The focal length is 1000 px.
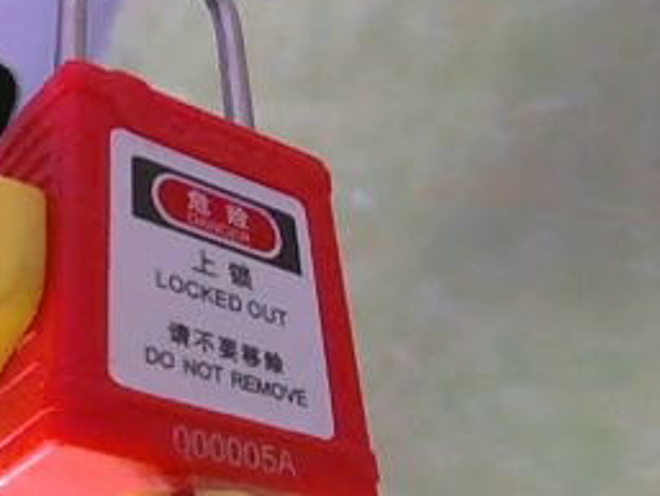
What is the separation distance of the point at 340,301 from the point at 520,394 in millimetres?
192

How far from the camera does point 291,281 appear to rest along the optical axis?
11.2 centimetres

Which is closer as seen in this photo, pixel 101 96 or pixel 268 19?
pixel 101 96

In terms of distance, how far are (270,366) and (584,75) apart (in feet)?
0.74

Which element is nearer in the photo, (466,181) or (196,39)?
(466,181)

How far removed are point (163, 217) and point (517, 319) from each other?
21.4cm

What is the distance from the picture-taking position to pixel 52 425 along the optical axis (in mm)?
85

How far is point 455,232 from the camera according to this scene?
0.33 m

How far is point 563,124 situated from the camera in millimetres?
306

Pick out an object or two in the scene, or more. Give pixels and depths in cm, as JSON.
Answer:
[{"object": "warning label", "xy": [227, 289], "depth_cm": 10.4}]

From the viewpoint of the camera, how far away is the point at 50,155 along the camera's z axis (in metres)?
0.10

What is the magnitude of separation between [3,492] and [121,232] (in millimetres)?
27

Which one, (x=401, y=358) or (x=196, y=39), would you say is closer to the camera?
(x=401, y=358)

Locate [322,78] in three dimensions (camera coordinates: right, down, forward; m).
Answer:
(-0.004, -0.070, 0.415)

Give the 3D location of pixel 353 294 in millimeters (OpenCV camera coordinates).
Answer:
(7, 16, 367)

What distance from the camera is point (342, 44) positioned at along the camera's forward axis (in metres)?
0.41

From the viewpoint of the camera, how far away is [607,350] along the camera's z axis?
0.911 feet

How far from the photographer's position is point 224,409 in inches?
3.79
